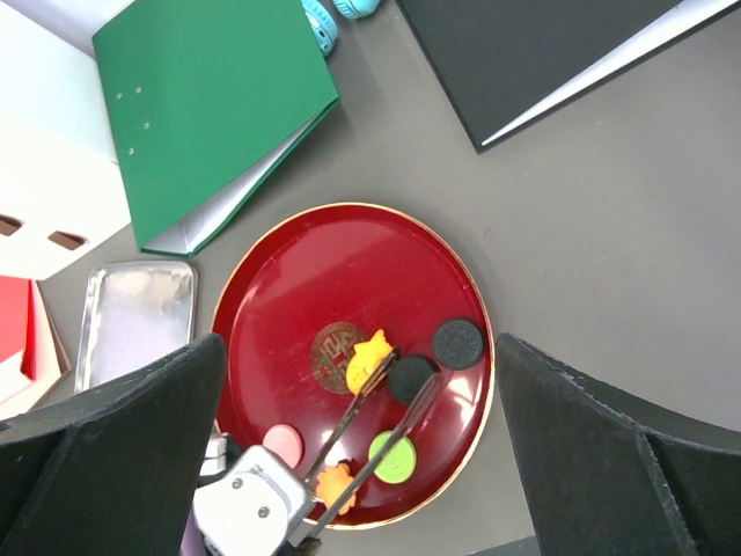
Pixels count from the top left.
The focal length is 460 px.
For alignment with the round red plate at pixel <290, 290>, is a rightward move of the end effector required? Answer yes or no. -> No.
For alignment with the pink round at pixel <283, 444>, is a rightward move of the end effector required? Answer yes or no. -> No.
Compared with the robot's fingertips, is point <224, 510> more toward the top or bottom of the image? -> Bottom.
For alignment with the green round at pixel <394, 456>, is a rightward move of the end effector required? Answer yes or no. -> Yes.
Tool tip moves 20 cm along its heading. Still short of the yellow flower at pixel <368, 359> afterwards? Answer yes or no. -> No.
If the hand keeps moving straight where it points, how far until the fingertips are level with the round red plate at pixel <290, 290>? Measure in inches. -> 8.8 in.
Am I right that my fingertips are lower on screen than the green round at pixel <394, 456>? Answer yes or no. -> No.
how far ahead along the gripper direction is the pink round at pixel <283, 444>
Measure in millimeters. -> 87 mm.
